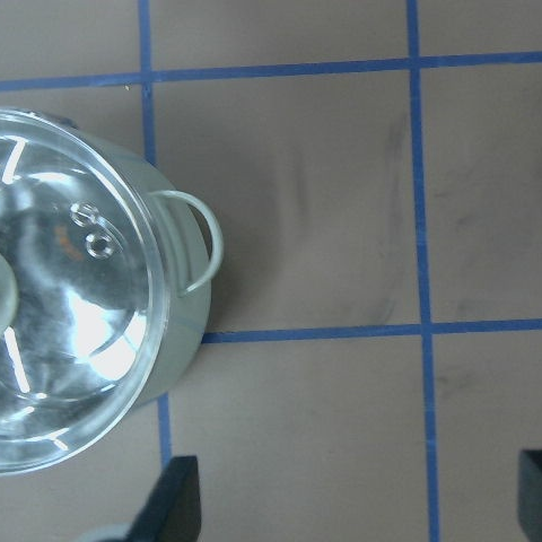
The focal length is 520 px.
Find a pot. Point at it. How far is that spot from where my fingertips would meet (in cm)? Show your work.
Where the fingertips would meet: at (354, 463), depth ≈ 16.0 cm
Pot: at (82, 268), depth ≈ 38.8 cm
Forward = object depth - fingertip depth = 38.8 - 16.0 = 22.8 cm
Right of the fingertips ≈ -18.7 cm
Down from the fingertips ≈ -6.0 cm
Distance = √(forward² + right² + down²) = √(22.8² + (-18.7)² + (-6.0)²) = 30.1 cm
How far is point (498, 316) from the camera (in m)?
0.473
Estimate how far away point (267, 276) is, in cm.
47.5
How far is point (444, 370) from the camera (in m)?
0.475
